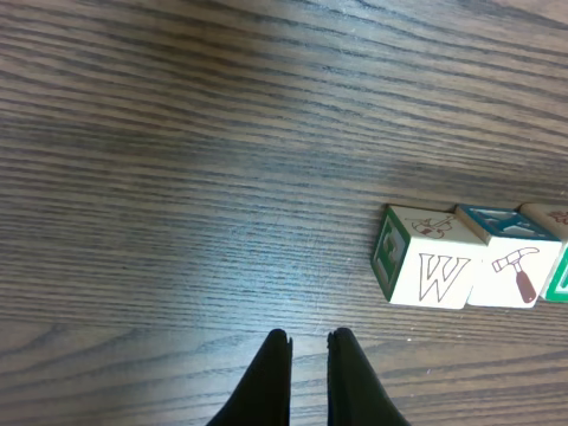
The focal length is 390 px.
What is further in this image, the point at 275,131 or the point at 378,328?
the point at 378,328

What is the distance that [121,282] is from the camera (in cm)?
16.7

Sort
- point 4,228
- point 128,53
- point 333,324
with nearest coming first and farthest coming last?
point 128,53
point 4,228
point 333,324

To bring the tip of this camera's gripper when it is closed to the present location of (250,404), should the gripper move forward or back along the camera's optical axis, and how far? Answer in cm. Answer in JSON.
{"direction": "back", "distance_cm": 3.4}

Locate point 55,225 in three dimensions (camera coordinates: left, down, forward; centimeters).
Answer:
(9.0, 0.5, 15.5)

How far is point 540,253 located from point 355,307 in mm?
80

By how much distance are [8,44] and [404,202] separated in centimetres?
15.0

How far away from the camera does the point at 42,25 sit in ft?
0.411

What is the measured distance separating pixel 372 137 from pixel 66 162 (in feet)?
0.373

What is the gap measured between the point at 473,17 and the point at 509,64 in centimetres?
2.3

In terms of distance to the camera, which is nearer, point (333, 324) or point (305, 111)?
point (305, 111)

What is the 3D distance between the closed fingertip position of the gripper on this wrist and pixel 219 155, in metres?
0.080

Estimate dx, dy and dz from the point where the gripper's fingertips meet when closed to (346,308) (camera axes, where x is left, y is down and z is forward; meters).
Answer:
(-0.025, 0.011, 0.084)

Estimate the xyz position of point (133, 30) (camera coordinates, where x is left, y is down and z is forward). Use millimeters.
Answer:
(49, -59, 127)

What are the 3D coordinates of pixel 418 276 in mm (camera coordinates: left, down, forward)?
(-49, 23, 137)

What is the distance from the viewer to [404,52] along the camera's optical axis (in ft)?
0.437

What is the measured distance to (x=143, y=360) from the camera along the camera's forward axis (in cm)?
18.6

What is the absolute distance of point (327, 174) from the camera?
0.151 meters

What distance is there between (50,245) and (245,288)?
0.264ft

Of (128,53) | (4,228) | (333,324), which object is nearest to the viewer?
(128,53)

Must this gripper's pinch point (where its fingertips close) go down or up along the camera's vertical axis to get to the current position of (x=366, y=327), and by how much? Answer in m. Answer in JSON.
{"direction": "down", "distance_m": 0.022}

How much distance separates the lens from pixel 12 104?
135mm

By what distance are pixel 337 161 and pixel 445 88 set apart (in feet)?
0.157

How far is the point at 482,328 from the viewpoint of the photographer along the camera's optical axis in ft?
0.622

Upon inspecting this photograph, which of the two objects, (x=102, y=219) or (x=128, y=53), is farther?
(x=102, y=219)

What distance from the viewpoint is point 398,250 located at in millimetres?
140

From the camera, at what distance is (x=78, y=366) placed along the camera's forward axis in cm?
18.5
